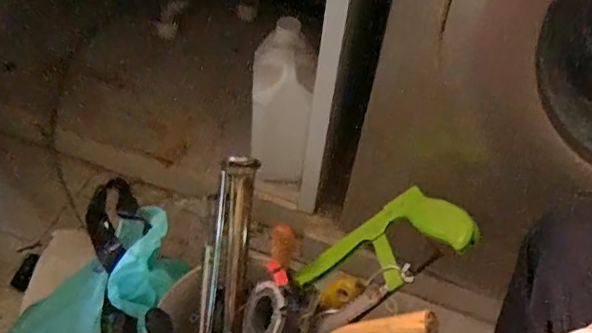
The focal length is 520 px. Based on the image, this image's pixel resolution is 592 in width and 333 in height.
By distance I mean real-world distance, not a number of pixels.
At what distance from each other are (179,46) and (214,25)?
7.1 cm

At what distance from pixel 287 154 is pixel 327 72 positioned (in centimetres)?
18.0

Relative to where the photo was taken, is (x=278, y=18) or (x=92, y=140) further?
(x=92, y=140)

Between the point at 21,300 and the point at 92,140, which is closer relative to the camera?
the point at 21,300

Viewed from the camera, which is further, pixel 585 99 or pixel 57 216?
pixel 57 216

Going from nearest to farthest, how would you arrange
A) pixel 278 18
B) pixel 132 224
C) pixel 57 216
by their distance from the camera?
pixel 132 224 < pixel 278 18 < pixel 57 216

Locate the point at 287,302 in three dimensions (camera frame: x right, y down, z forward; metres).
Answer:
(-0.010, 0.154, 0.587)

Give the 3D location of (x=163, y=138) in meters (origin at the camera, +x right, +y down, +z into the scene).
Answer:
(-0.228, -0.048, 0.886)

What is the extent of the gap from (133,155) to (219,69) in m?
0.222

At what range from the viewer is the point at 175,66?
32.36 inches

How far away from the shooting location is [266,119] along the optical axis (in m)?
0.750

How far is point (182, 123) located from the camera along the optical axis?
2.881 feet

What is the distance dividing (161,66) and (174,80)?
3.0 cm

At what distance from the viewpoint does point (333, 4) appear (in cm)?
57.0

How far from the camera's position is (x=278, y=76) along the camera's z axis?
72.4 centimetres

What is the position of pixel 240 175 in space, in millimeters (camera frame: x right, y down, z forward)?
(-72, 12, 670)

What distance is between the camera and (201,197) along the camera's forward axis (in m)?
0.924

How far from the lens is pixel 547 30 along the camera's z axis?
489mm

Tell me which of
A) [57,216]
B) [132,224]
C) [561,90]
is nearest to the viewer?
[561,90]

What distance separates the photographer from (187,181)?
0.914 m

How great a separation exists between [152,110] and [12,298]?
14.03 inches

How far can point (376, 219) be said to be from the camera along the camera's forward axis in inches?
24.40

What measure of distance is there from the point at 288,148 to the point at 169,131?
22.7 cm
